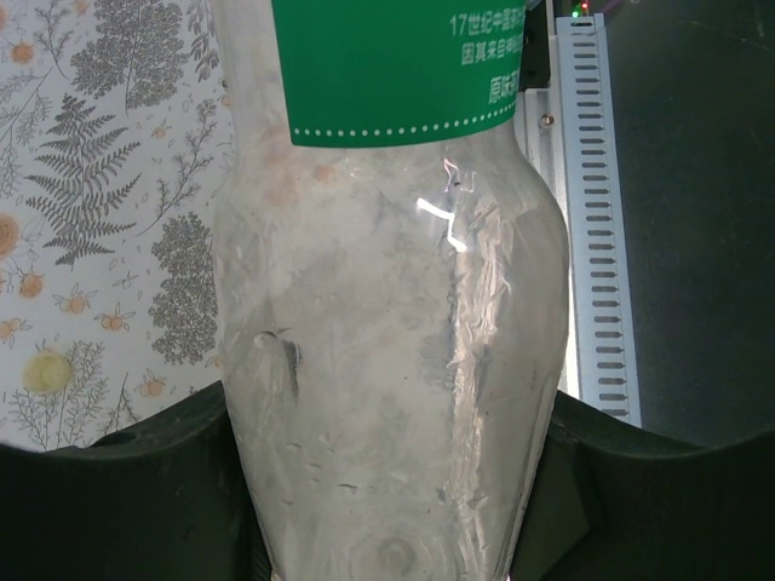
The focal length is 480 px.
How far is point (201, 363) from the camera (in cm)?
35.4
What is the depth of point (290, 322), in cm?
6.6
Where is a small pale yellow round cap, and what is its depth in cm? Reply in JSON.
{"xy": [46, 374], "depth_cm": 35.9}
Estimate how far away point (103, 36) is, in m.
0.425
